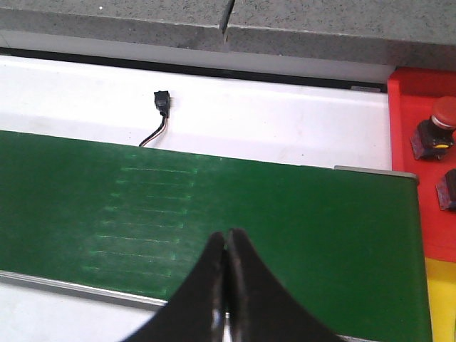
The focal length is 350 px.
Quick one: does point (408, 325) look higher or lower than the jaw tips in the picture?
Point (408, 325) is lower in the picture.

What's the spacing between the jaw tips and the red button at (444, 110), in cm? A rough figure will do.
35cm, roughly.

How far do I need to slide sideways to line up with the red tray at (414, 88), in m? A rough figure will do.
It comes to 0.24m to the right.

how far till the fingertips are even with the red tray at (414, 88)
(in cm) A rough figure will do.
Something like 37cm.

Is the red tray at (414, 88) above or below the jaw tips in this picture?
In the picture, the red tray at (414, 88) is above the jaw tips.

